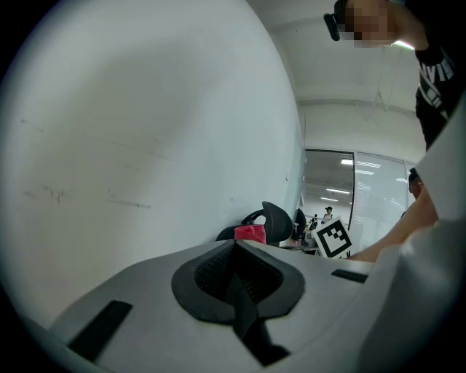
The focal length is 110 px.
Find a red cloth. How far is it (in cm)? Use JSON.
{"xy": [246, 232], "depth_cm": 22.6}
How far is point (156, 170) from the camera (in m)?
0.194
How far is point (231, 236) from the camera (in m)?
0.305
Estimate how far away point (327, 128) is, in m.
1.643
